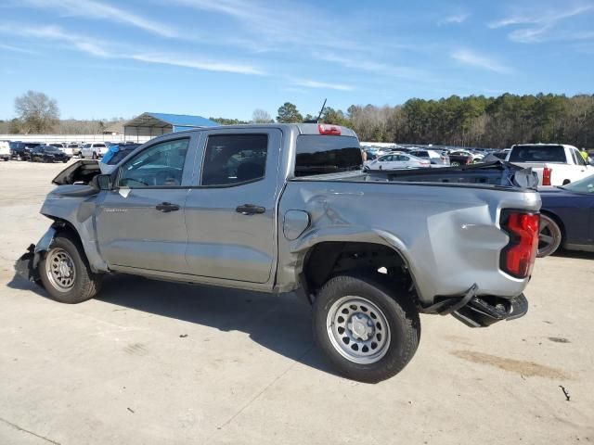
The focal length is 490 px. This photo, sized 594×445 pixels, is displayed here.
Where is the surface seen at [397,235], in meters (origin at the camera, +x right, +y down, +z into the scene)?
(0.72, 0.09, 3.54)

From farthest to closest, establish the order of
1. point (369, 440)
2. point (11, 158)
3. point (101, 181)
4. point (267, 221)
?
1. point (11, 158)
2. point (101, 181)
3. point (267, 221)
4. point (369, 440)

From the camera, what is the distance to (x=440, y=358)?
4.23 metres

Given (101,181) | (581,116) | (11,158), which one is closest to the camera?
(101,181)

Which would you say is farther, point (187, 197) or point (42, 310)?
point (42, 310)

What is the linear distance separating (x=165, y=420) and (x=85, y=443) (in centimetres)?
50

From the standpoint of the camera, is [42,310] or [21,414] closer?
[21,414]

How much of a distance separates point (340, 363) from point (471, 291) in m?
1.16

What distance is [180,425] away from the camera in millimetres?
3238

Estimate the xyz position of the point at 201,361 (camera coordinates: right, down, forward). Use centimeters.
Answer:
(-81, 117, 417)

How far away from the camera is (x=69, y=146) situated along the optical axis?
201 ft

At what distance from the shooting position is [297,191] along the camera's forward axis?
397 centimetres

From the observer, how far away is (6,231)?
1019 centimetres

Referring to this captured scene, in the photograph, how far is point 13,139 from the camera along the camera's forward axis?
252 ft

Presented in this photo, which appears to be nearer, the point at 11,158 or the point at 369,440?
the point at 369,440

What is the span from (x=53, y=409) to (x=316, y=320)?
1990mm

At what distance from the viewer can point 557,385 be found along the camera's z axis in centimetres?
375

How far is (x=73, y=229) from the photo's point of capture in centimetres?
561

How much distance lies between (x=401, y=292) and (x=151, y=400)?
199cm

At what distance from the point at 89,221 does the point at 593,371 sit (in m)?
4.96

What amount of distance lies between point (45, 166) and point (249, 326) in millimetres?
39456

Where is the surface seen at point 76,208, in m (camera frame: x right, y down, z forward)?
(-2.41, -0.16, 5.38)

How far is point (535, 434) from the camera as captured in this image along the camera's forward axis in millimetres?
3117
